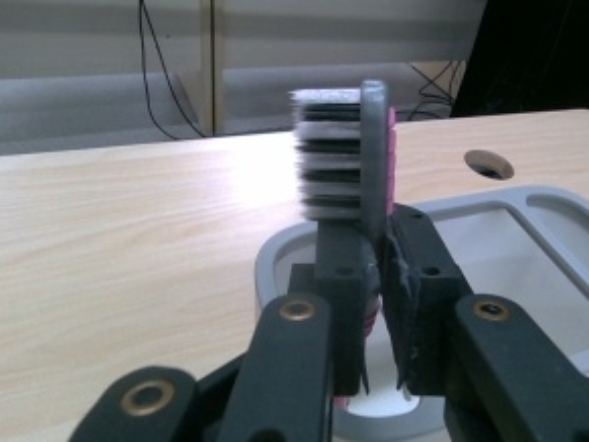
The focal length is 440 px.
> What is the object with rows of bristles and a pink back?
It is a brush that looks like a toothbrush.
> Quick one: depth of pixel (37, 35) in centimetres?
I'd say 118.6 cm.
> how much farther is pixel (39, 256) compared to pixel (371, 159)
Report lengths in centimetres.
Around 18.6 cm deeper.
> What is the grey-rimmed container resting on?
The grey-rimmed container is resting on a light wooden table.
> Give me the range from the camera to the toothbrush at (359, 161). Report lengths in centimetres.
The camera is 9.3 cm from the toothbrush at (359, 161).
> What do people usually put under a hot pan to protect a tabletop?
A trivet
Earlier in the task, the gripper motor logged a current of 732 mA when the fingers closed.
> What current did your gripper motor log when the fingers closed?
The gripper motor logged a current of 732 mA.
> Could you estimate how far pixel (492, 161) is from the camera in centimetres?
The camera is 41.7 cm from pixel (492, 161).
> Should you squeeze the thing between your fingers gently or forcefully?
Gently
